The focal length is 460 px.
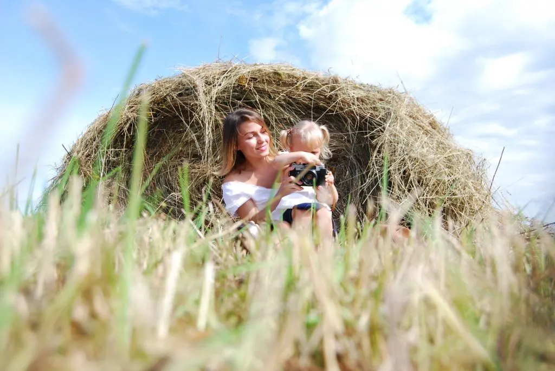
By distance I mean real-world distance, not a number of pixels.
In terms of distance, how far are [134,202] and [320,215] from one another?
1.98 metres

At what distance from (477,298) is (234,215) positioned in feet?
7.17

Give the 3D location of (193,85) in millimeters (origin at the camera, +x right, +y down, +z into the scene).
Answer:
(-618, -736, 3398)

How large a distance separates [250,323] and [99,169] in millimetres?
3110

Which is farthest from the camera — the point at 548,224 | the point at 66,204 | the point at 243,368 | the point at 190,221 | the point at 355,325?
the point at 548,224

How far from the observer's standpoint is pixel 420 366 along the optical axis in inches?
21.2

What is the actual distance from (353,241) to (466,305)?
644 mm

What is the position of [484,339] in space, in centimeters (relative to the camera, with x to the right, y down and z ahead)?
(28, 21, 62)

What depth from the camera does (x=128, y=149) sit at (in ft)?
11.7

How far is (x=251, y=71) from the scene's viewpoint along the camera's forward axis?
11.4ft

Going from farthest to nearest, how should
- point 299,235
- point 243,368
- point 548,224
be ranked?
point 548,224 > point 299,235 > point 243,368

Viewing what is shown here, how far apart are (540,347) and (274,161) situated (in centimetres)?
225

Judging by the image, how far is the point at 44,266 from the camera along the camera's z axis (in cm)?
61

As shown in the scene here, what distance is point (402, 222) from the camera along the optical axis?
318 centimetres

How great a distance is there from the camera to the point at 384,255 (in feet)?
2.73

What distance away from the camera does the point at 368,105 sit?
3383 millimetres

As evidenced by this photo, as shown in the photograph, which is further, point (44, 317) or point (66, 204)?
point (66, 204)

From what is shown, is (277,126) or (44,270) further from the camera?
(277,126)

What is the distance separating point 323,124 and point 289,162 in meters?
1.14

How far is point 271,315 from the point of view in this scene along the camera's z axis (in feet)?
1.94

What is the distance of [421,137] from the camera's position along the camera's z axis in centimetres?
327

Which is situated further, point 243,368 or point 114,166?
point 114,166

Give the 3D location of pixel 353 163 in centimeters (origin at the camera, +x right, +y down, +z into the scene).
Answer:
(60, -17, 361)
